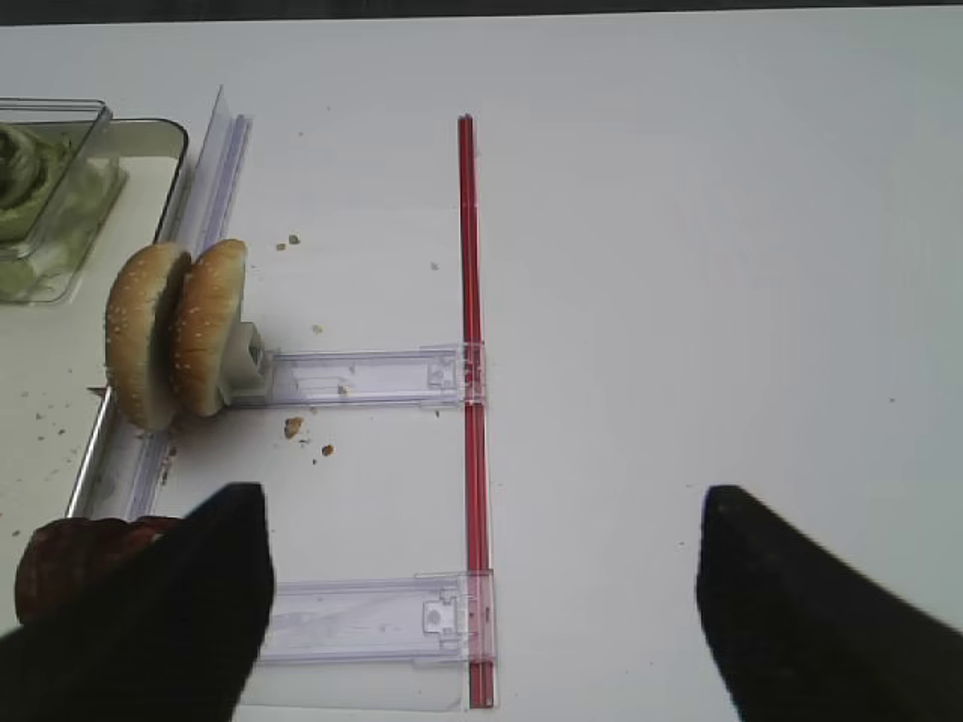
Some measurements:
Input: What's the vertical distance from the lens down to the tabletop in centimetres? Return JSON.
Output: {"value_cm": 34.0}
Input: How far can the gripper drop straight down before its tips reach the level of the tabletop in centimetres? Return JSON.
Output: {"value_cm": 22.4}
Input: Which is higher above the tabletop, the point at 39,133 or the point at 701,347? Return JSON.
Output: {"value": "point at 39,133"}
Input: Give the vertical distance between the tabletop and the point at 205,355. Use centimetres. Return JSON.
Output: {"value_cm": 7.0}
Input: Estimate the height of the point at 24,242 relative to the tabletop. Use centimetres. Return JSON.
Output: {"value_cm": 2.2}
